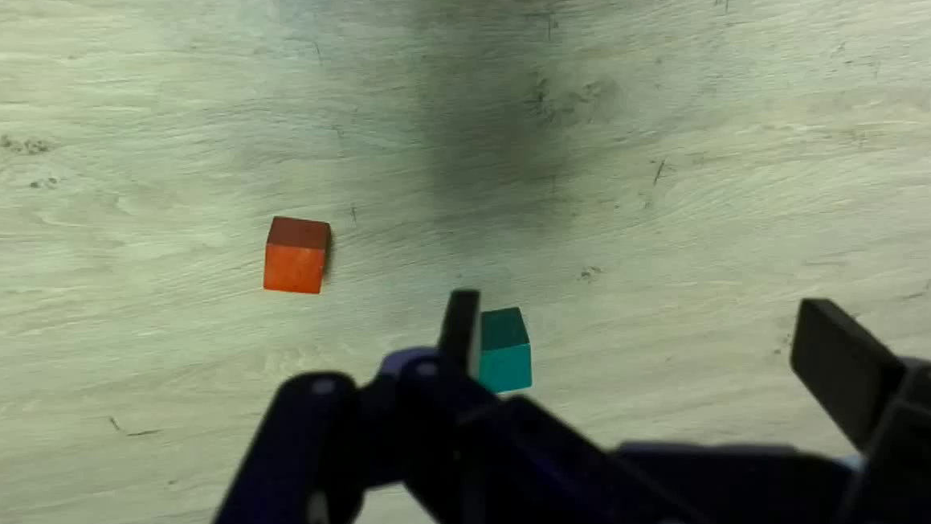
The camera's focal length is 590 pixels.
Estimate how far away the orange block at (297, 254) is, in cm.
44.2
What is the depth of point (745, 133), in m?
0.467
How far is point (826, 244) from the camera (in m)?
0.549
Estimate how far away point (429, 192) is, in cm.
43.6
